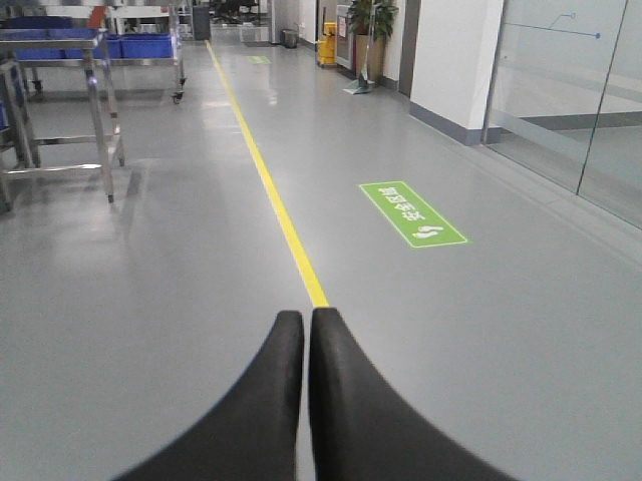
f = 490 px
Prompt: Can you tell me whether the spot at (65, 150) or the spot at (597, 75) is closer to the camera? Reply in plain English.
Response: For the spot at (65, 150) versus the spot at (597, 75), closer to the camera is the spot at (597, 75).

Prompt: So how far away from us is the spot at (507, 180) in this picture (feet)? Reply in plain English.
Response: The depth of the spot at (507, 180) is 9.3 feet.

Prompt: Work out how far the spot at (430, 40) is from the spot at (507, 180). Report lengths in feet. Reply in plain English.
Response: As the crow flies, the spot at (430, 40) to the spot at (507, 180) is 5.0 feet.

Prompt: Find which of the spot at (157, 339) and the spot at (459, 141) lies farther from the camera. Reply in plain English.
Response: For the spot at (157, 339) versus the spot at (459, 141), the deeper object is the spot at (459, 141).

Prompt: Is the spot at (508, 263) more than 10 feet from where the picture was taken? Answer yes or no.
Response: No

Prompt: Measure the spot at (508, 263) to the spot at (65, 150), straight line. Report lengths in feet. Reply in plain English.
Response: The spot at (508, 263) and the spot at (65, 150) sit about 8.9 feet from each other.

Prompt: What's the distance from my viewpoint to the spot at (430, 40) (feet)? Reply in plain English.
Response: The camera depth at the spot at (430, 40) is 12.5 feet.

